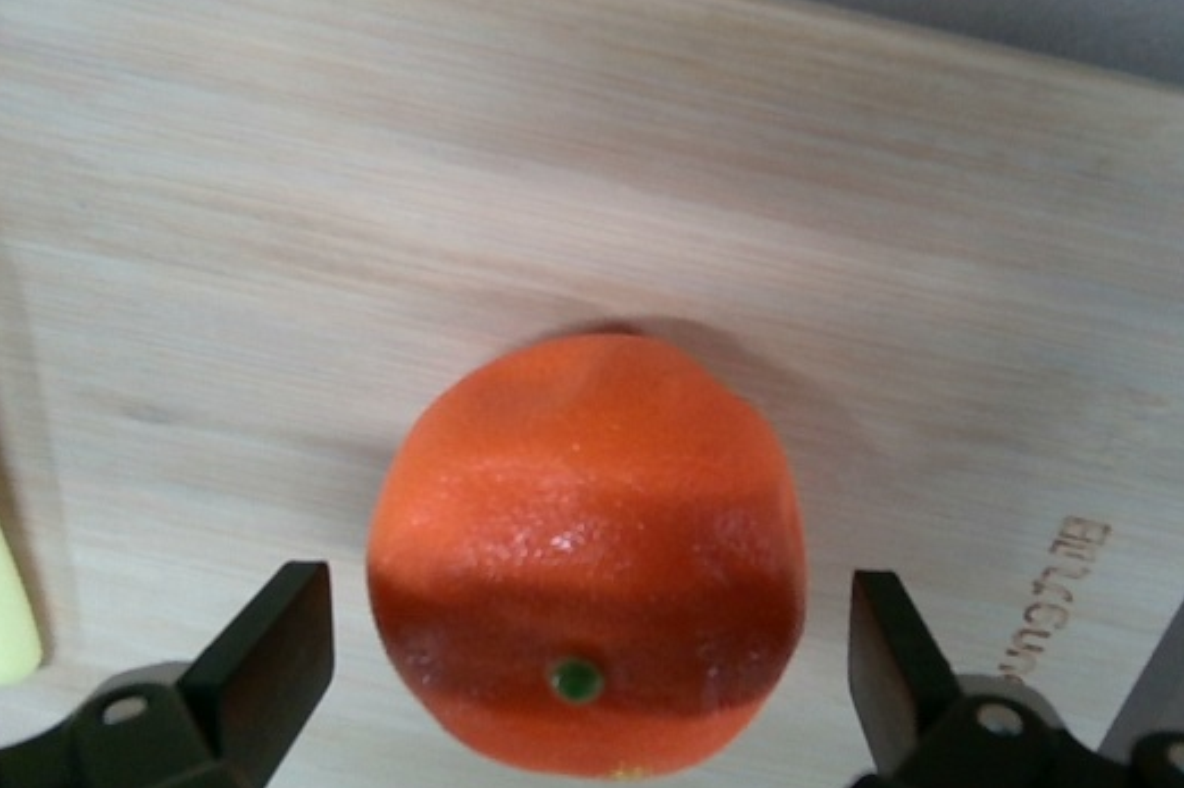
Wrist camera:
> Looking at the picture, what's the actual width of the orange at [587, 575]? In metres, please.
Edge to edge, the orange at [587, 575] spans 0.069 metres.
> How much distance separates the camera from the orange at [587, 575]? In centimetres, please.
From the viewpoint of this photo, the orange at [587, 575] is 12.7 centimetres away.
